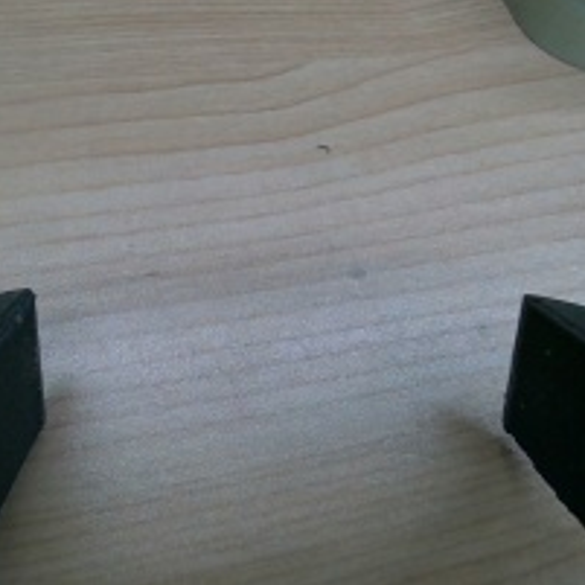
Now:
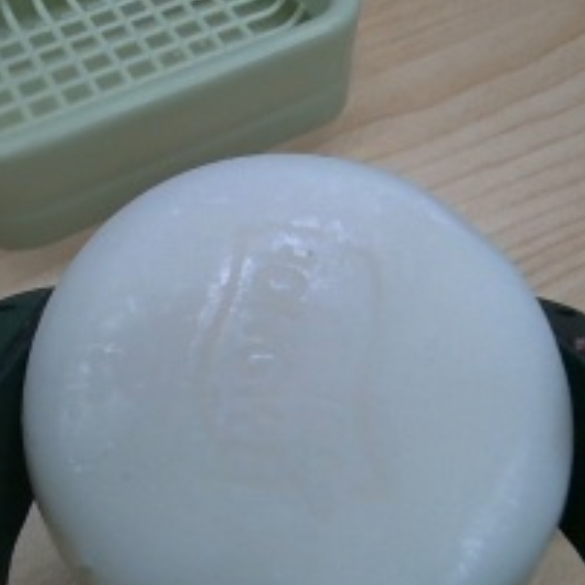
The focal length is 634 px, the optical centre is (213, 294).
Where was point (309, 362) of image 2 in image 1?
out of view
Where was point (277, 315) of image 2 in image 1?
out of view
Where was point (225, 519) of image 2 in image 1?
out of view
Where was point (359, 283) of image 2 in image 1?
out of view
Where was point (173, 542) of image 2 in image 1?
out of view
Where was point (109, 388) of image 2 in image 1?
out of view
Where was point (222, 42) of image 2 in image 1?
out of view
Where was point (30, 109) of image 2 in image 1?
out of view
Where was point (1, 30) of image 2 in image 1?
out of view
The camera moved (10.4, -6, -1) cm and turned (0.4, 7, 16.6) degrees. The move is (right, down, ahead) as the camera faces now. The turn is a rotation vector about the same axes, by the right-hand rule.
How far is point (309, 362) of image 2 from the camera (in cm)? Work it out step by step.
In image 1: out of view, so can't triangulate
Estimated depth ≈ 7.1 cm
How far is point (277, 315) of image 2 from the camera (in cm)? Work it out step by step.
In image 1: out of view, so can't triangulate
Estimated depth ≈ 7.2 cm
